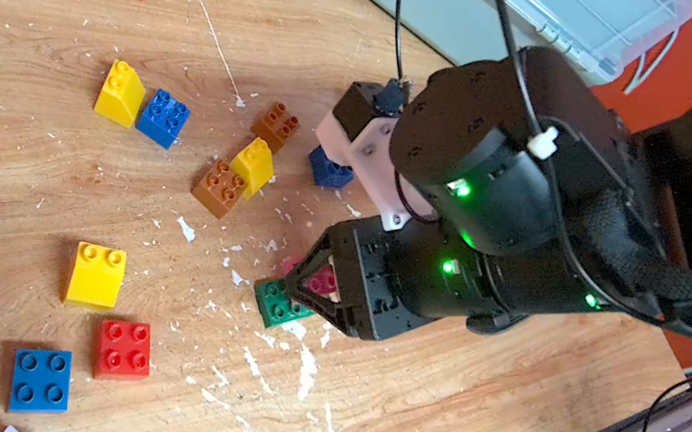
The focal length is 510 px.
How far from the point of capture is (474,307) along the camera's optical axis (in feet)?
0.95

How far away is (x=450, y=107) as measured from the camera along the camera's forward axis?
0.23 m

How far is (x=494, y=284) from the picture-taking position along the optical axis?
0.27 m

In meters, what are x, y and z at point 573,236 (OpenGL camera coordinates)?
(0.081, -0.007, -0.225)

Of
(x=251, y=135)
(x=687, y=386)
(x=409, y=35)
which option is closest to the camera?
(x=251, y=135)

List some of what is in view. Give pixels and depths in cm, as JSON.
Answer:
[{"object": "green brick", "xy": [273, 306], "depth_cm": 39.3}]

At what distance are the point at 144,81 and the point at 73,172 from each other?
0.11 metres

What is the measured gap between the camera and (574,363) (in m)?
0.61

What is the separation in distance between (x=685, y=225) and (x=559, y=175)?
0.07 meters

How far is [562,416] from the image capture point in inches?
22.29

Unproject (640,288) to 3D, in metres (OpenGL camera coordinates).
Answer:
(0.104, -0.025, -0.228)

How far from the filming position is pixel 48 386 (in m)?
0.26

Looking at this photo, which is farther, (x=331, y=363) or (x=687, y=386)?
(x=687, y=386)

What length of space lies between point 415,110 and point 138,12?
12.16 inches

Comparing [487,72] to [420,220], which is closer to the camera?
[487,72]

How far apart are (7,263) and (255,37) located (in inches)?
12.73

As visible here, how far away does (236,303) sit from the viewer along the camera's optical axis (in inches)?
14.98

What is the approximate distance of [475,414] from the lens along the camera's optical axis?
0.49 m
